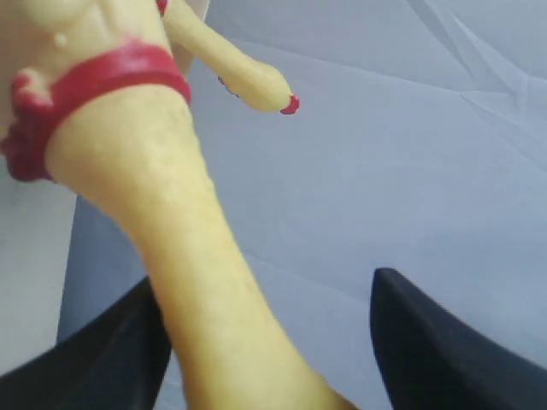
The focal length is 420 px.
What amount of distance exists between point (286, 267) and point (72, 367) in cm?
45.5

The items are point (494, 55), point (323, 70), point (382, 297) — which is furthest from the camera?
point (323, 70)

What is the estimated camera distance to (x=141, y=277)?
23.45 inches

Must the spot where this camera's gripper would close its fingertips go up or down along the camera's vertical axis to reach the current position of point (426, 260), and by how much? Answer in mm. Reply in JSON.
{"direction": "down", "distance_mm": 48}

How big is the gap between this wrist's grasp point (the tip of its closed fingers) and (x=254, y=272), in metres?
0.421

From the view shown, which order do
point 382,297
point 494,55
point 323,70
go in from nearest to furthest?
1. point 382,297
2. point 494,55
3. point 323,70

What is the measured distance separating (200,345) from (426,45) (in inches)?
17.18

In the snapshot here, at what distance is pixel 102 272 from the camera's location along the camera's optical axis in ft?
2.026

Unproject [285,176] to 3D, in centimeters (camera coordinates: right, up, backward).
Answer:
(1.6, 1.3, -50.9)

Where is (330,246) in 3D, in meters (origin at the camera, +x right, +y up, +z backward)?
(0.068, -0.070, -0.497)

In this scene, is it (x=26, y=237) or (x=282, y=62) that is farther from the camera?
(x=282, y=62)

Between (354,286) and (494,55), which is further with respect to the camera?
(354,286)

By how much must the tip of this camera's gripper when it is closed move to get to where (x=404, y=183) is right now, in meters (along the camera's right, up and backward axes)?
(0.146, 0.036, -0.343)

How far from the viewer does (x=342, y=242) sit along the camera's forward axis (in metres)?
0.491

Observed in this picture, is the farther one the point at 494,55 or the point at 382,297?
the point at 494,55

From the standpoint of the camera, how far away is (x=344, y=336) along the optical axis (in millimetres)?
501

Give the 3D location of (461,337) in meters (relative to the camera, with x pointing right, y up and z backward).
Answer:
(0.036, -0.029, -0.081)

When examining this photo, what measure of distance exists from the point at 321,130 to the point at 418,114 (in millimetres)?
106

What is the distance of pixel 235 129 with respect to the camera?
1.726ft

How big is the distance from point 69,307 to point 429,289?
0.518 metres

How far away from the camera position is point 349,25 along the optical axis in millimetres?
472

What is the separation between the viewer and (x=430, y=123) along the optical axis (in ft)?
1.479

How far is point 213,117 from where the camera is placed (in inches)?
21.05

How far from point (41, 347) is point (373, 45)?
1.745ft

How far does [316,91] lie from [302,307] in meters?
0.260

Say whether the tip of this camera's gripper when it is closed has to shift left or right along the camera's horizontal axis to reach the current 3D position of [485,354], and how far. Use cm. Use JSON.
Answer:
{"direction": "right", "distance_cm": 3.8}

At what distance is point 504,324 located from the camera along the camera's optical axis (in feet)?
1.446
